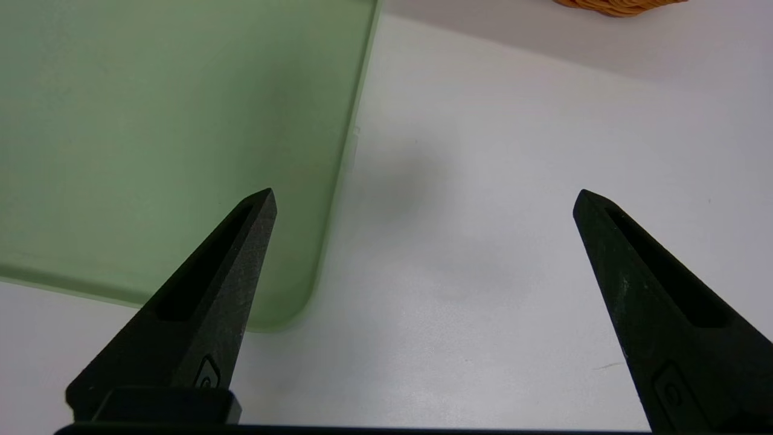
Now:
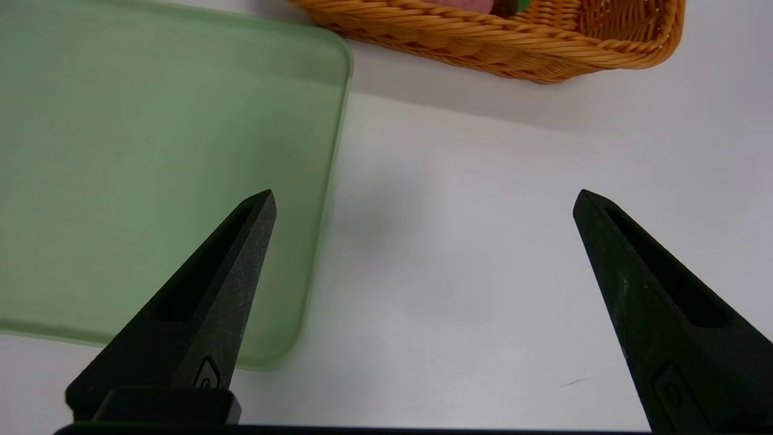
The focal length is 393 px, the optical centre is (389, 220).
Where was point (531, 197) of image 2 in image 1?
[583, 156]
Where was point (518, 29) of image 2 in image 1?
out of view
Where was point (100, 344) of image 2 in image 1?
[93, 294]
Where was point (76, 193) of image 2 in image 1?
[59, 122]
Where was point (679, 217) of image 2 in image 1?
[755, 190]
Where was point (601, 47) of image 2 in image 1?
out of view
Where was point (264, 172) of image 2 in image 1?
[275, 109]
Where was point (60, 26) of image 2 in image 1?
out of view
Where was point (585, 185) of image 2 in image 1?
[648, 146]
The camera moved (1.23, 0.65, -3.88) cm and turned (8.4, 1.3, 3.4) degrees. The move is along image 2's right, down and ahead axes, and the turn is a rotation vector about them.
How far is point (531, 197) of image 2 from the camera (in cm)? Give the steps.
Match in image 1: (583, 156)
Lens distortion: small
Corrected for the turn = (583, 156) rotated by (-8.4, -1.3, -3.4) degrees = (567, 204)
Parallax in x = 567 - 531 = 36 px
Pixels from centre = 567 - 389 = 178 px
Depth = (focal length * move right - pixels from centre * move ahead) / parallax = (393 * 1.23 - 178 * (-3.88)) / 36 = (483.39 - (-690.64)) / 36 = 1174.03 / 36 = 32.6 cm
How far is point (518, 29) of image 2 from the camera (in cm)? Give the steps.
Match in image 1: out of view, so can't triangulate
Depth: about 24.8 cm
